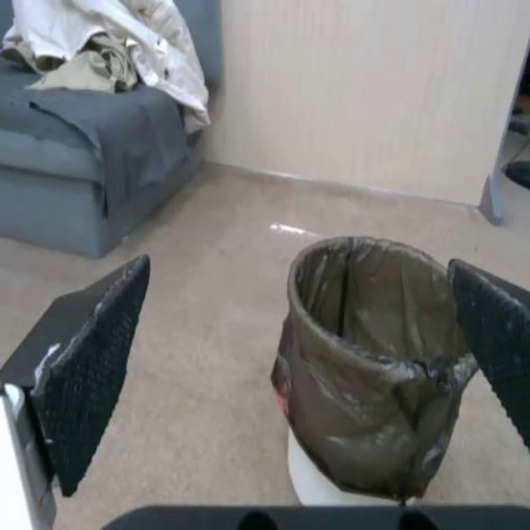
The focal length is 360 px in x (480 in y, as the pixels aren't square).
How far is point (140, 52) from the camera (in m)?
1.122
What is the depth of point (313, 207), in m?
1.339
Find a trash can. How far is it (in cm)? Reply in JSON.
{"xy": [369, 369], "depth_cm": 35.5}
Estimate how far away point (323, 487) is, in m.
0.463
